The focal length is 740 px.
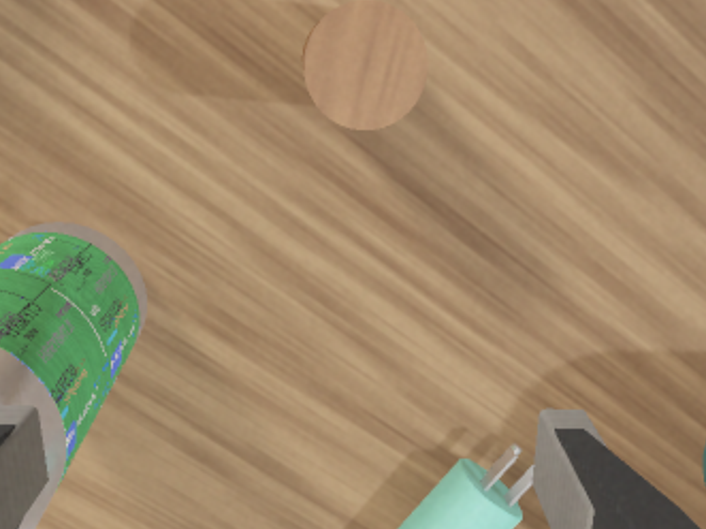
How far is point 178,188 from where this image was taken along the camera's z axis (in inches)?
10.48

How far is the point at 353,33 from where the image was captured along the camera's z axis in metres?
0.193

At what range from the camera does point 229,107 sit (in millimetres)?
259

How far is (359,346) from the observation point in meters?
0.289

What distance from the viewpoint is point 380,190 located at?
27.2 cm

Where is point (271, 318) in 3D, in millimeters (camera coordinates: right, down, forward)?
(-31, 21, 283)

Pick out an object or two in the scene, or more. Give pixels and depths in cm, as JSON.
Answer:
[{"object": "cylinder", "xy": [365, 65], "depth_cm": 19.6}, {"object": "plug", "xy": [457, 525], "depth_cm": 28.3}]

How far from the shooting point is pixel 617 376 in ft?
0.987

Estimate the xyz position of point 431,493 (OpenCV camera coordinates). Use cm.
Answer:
(3.2, 9.4, 29.9)

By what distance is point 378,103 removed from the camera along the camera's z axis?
0.199 m

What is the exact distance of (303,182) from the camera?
269mm

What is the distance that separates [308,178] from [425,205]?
4.5 centimetres
